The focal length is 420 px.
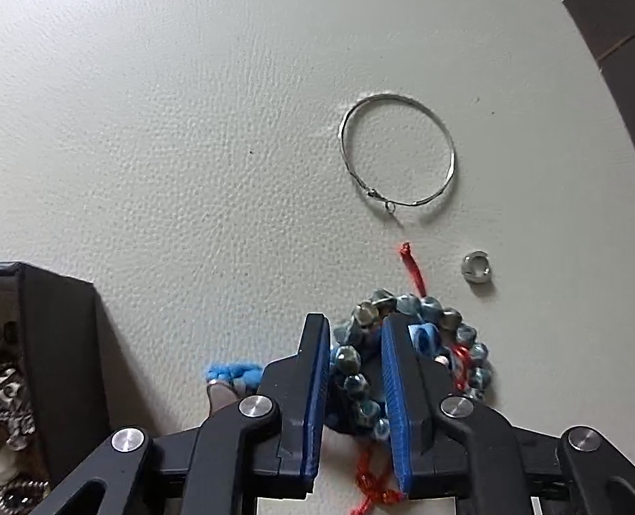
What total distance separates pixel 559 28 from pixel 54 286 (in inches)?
10.90

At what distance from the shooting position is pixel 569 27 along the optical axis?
7.65 inches

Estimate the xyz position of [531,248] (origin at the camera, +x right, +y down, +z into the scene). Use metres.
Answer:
(0.094, -0.002, 0.168)

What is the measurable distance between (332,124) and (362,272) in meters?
0.060

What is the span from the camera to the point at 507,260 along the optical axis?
165mm

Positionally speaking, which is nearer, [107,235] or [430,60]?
[107,235]

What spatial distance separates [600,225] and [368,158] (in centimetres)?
12.6

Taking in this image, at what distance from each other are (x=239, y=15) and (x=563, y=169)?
0.170 m

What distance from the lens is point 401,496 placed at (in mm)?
139

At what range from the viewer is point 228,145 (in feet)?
0.496

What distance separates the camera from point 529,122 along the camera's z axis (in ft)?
0.582

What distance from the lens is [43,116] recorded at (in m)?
0.137

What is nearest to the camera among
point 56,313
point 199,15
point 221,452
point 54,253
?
point 221,452

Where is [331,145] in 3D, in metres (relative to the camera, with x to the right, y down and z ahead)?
(0.005, -0.043, 0.158)

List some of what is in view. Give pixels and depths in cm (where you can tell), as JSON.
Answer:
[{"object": "beaded bracelet", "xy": [439, 324]}, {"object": "thin silver bangle", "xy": [398, 160]}, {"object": "pale charm", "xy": [223, 394]}, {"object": "white table", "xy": [146, 126], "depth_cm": 14.6}, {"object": "small silver ring", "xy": [477, 271]}]

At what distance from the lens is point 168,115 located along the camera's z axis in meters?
0.148

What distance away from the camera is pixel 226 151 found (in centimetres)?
15.1
